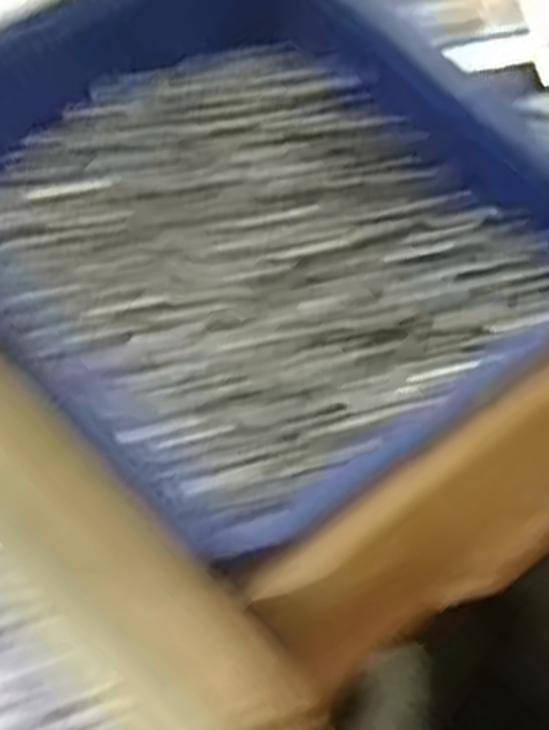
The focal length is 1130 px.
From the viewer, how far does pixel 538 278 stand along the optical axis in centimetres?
25.9

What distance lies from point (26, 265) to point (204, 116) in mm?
62

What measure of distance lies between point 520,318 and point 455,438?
0.036m

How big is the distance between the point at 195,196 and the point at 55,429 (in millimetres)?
84

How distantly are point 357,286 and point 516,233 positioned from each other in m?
0.039

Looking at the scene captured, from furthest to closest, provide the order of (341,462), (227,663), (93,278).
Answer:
(93,278), (341,462), (227,663)

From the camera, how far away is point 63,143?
28.1 centimetres

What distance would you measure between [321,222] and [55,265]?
6.3 cm

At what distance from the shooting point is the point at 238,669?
197 mm

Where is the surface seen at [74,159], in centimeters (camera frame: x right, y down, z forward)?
(-4.7, -4.7, 28.0)

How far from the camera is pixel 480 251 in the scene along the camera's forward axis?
0.267 m

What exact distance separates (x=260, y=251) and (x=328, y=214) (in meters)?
0.019

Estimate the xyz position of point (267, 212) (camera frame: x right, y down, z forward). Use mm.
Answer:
(-1, -36, 282)

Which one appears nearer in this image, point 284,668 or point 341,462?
point 284,668

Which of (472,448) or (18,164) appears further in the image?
(18,164)

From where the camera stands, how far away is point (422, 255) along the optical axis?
0.271 metres

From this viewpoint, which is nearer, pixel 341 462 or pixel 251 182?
pixel 341 462

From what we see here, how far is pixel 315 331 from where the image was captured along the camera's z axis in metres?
0.261

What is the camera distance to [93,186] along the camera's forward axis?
0.278 m

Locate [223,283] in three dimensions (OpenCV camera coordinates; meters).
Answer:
(-0.012, -0.019, 0.271)

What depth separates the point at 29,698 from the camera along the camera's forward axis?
8.73 inches

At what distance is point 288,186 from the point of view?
285 millimetres

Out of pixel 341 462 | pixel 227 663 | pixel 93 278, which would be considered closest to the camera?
pixel 227 663
